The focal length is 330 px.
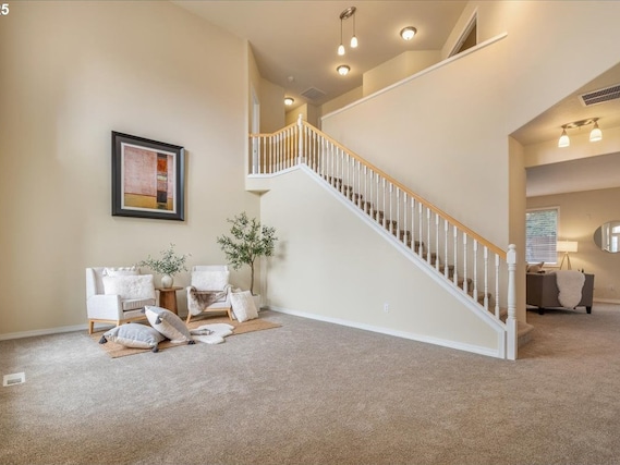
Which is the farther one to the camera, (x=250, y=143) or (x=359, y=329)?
(x=250, y=143)

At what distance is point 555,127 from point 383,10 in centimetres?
359

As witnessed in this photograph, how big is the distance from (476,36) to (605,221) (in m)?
5.95

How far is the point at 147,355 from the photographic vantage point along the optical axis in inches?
139

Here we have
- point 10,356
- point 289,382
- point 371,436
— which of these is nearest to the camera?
point 371,436

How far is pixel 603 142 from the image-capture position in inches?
183

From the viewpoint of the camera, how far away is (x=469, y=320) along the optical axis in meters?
3.85

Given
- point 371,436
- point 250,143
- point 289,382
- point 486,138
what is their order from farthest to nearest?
point 250,143 > point 486,138 > point 289,382 > point 371,436

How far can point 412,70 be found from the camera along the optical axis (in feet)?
23.9

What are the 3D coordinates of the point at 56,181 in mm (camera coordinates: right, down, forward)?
(-3454, -697, 4486)

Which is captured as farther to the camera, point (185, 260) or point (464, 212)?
point (185, 260)

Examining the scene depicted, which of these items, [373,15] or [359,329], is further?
[373,15]

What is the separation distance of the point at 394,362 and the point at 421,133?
3807 mm

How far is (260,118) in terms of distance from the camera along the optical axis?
26.9 ft

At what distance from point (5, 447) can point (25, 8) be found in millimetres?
5185

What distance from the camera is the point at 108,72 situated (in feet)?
16.3

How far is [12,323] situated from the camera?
413 cm

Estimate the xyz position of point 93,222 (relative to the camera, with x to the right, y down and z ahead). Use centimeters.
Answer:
(-314, -14, 479)

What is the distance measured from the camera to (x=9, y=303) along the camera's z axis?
4.10 meters

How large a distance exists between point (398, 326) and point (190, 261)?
3.66m

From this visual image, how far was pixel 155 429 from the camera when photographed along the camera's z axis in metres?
2.07

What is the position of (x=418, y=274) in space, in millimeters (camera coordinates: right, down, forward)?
(1410, 550, 4313)

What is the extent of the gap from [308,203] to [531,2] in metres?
3.92
